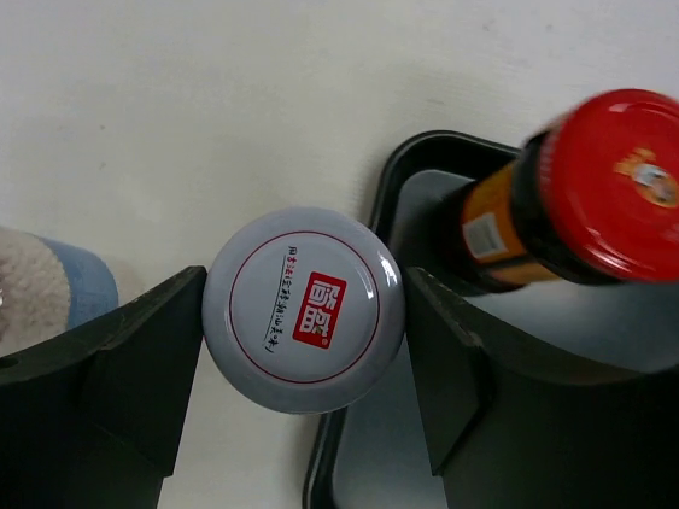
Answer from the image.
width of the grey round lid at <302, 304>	5.8 centimeters
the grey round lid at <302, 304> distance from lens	13.6 centimeters
